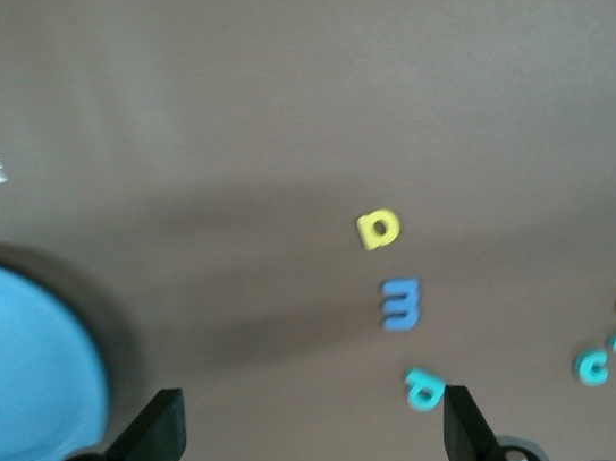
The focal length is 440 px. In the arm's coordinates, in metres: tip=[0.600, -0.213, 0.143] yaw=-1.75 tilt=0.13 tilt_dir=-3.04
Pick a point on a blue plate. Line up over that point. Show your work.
Blue plate: at (41, 376)
Spot straight below the gripper: (321, 270)
Offset right in the image ≈ -0.204 m
Offset up in the image ≈ -0.071 m
Image right, in the arm's axes = (cos(yaw), sin(yaw)) = (cos(-1.75), sin(-1.75)) = (-0.178, -0.984)
Image up, in the arm's axes = (-sin(yaw), cos(yaw)) = (0.984, -0.178)
Move = offset right × image right + offset up × image up = -0.204 × (-0.178, -0.984) + (-0.071) × (0.984, -0.178) = (-0.034, 0.213) m
Target = tip + move = (0.600, -0.213) + (-0.034, 0.213) = (0.566, 0.000) m
Length of the move = √((-0.034)² + 0.213²) = 0.216 m
Lined up before moving (within 0.02 m)? 0.216 ≥ 0.02, so no
